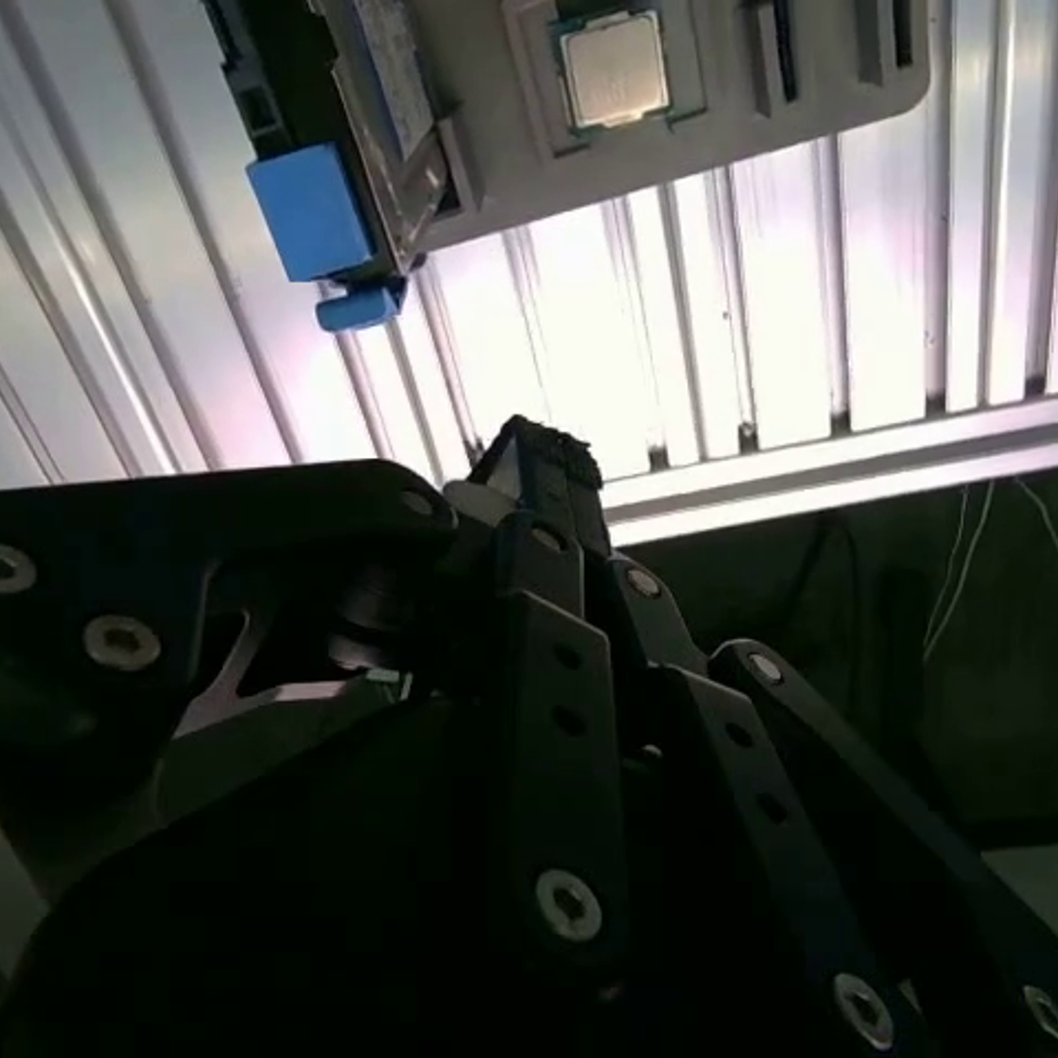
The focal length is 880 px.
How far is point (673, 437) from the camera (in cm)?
38.9
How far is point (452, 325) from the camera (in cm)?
36.8
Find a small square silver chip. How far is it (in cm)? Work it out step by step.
Location: (611, 56)
Edges: (566, 77), (664, 64)
Size in the image = √((664 − 566)² + (77 − 64)²) = 99 px
Actual size ≈ 3.3 cm
Distance from the camera = focal length × actual size / size in the image = 880 × 3.3 / 99 = 29.3 cm
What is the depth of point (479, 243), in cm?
34.9
